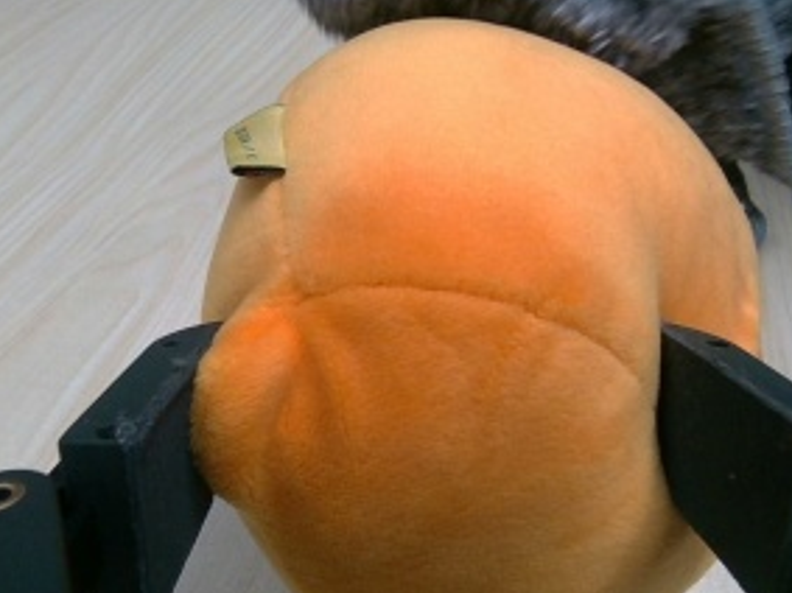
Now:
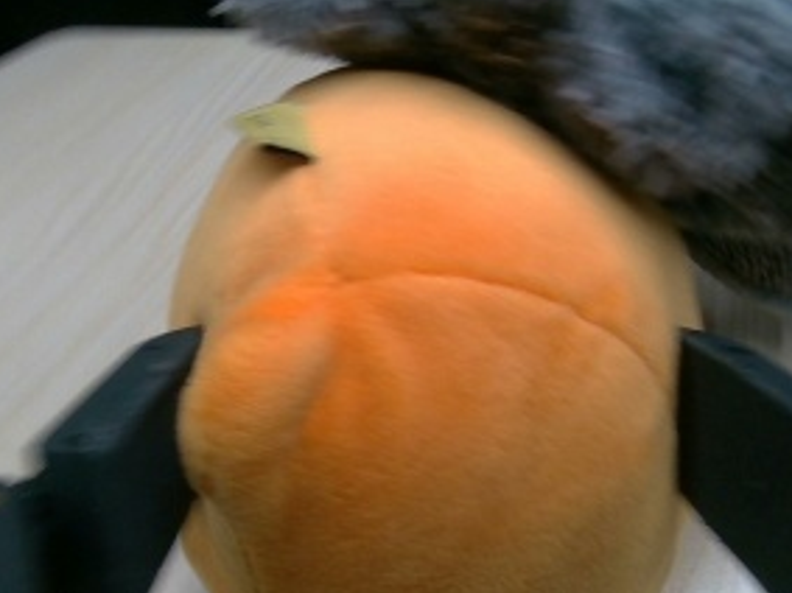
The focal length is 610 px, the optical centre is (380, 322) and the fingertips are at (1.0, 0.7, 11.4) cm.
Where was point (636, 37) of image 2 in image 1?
out of view
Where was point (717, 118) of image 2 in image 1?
[652, 12]
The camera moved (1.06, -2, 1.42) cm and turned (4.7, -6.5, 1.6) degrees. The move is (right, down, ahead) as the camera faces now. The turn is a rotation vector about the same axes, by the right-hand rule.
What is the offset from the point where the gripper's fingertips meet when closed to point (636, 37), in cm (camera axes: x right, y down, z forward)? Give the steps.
Match in image 1: out of view, so can't triangulate
Depth ≈ 8.8 cm
Right of the camera = (x - centre x) · depth / focal length = (636 - 380) · 8.8 / 610 = 3.7 cm
Down from the camera = (y - centre y) · depth / focal length = (37 - 322) · 8.8 / 610 = -4.1 cm
Offset = (right, down, depth) - fingertips = (3.7, -4.1, 8.8) - (1.0, 0.7, 11.4) = (2.7, -4.8, -2.6) cm
Would closing now pinch that exact spot? no
